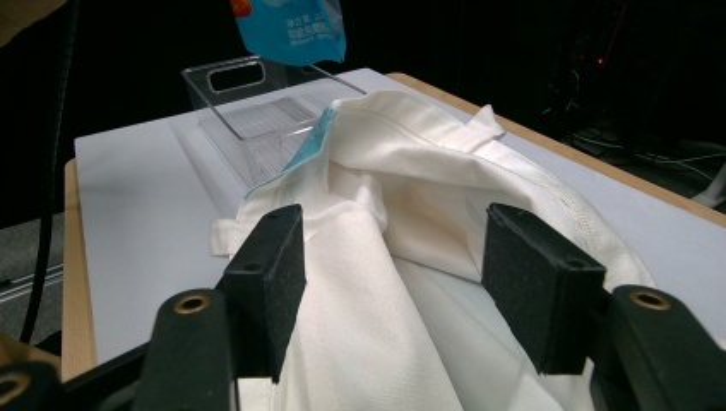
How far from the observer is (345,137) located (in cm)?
28.4

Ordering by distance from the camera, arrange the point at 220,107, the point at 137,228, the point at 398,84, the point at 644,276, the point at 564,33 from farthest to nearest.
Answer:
the point at 564,33
the point at 398,84
the point at 220,107
the point at 137,228
the point at 644,276

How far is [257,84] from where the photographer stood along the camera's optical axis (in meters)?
0.60

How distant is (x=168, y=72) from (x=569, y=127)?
1729 mm

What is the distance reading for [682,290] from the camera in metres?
0.30

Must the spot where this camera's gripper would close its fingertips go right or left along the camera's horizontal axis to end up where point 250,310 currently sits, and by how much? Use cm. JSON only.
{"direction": "left", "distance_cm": 3.0}

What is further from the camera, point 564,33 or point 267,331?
point 564,33

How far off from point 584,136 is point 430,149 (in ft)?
6.28

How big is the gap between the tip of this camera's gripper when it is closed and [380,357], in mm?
79

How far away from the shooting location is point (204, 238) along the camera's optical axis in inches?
14.30

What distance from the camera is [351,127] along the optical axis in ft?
0.92

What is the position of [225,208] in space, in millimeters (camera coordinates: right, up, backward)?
(-147, -3, -398)

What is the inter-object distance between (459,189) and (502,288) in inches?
6.75

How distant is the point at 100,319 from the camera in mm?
293

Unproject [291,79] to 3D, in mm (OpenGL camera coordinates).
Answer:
(-116, 207, -612)

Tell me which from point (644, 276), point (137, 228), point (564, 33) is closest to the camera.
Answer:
point (644, 276)

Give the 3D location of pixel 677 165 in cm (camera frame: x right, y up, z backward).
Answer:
(134.9, 17.1, -158.2)

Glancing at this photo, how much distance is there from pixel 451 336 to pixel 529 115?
1602 mm

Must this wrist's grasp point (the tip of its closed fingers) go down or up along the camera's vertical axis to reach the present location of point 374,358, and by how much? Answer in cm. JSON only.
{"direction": "down", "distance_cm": 6.0}

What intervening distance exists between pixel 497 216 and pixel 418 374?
0.10 meters

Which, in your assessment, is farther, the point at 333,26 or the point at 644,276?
the point at 333,26

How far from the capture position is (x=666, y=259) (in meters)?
0.32

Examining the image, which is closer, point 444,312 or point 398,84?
point 444,312

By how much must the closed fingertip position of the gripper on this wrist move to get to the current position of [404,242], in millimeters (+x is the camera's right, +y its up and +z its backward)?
(28, -26, -211)

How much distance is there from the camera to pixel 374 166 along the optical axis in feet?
0.90

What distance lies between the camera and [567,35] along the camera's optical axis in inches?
61.30

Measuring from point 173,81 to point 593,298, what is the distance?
4.401 feet
